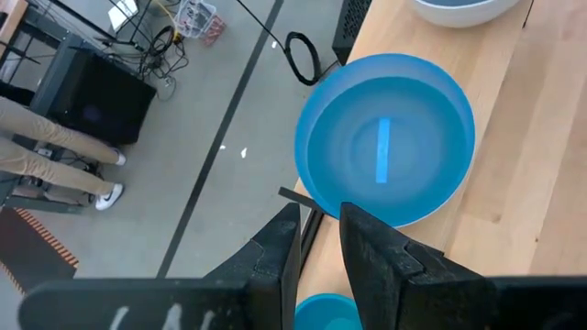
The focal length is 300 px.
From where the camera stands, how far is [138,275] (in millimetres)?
1854

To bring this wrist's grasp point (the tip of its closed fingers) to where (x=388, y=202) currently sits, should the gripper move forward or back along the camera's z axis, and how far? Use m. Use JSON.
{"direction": "forward", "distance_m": 0.190}

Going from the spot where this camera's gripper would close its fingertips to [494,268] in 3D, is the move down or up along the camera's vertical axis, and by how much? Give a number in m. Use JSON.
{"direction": "down", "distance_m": 0.121}

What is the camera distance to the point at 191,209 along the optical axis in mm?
1808

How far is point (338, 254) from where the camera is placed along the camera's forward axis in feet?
1.666

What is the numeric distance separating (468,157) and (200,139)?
6.055 feet

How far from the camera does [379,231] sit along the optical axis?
80mm

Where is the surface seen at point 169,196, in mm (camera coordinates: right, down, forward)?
(-819, 183, 1916)

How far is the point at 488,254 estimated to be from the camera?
420 millimetres

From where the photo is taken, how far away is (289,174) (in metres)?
1.578

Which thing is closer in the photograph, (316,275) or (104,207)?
(316,275)

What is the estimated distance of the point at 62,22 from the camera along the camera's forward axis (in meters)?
2.332

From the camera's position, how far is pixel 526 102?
450mm

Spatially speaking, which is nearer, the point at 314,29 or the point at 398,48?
the point at 398,48

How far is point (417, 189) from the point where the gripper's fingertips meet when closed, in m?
0.210

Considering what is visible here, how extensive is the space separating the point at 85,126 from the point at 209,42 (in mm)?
1002

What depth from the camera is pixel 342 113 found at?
0.328 m

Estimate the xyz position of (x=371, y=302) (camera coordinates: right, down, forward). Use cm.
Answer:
(2.0, 3.5, 7.6)

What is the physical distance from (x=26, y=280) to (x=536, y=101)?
3283 millimetres

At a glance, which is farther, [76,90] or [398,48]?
[76,90]

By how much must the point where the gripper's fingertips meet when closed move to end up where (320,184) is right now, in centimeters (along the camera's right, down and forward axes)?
(1.6, -0.2, 20.7)

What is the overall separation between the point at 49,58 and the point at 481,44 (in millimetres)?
2959

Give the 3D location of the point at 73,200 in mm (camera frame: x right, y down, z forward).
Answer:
(-1734, 250, 2294)

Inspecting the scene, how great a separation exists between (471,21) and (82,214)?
2.722 m

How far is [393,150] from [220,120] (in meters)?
1.707

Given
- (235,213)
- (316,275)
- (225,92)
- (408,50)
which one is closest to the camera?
(408,50)

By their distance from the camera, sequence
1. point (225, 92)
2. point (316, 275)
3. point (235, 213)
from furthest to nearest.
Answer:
1. point (225, 92)
2. point (235, 213)
3. point (316, 275)
